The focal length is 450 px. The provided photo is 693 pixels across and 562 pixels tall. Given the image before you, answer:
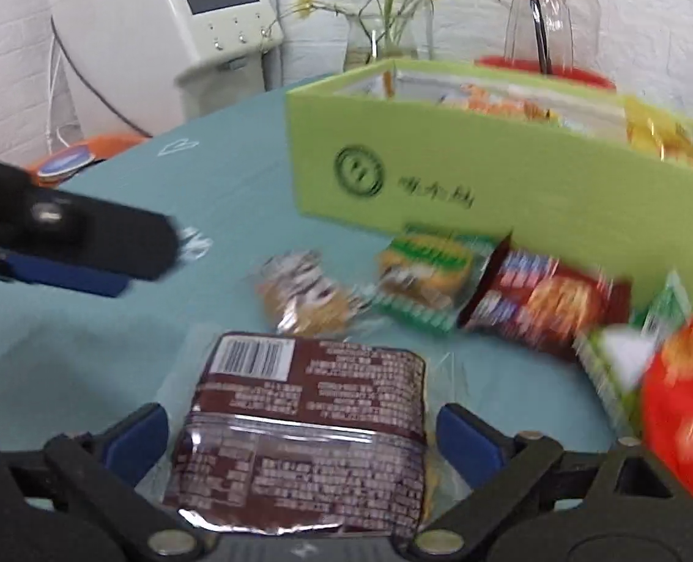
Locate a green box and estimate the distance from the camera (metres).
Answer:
(507, 180), 0.230 metres

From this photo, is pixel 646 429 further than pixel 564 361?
No

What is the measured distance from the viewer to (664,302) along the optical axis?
181mm

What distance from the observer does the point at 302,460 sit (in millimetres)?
116

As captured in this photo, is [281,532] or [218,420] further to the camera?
[218,420]

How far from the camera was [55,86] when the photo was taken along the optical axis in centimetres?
84.8

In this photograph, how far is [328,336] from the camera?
0.684ft

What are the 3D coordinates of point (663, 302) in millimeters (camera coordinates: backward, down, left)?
(-181, 8, -154)

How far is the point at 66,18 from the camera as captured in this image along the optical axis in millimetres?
699

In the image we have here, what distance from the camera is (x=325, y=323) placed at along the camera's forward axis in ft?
0.675

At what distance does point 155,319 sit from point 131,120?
69.7 centimetres

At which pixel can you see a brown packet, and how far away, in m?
[305, 412], 0.128 m

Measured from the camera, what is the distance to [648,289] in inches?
8.33

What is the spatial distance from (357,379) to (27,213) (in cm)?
10.4

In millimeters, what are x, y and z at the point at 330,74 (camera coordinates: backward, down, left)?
(-763, -374, 23)

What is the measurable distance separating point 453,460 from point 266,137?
429 mm

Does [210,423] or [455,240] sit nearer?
[210,423]

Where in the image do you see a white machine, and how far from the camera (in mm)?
(196, 15), 604 mm

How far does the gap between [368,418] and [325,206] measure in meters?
0.205

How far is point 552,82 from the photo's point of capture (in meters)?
0.319
